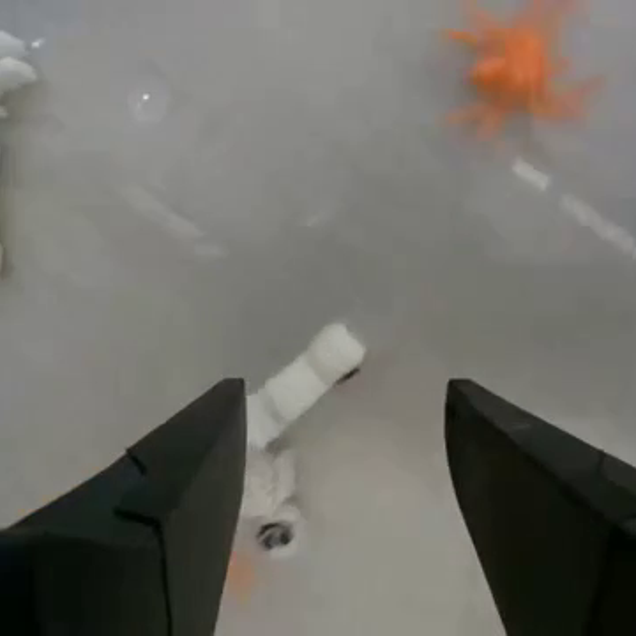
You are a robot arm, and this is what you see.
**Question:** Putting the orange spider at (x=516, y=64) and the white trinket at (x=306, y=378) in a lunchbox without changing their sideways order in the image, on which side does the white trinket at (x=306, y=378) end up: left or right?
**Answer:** Left.

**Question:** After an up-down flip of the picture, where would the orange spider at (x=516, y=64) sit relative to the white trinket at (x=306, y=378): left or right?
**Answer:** Right.

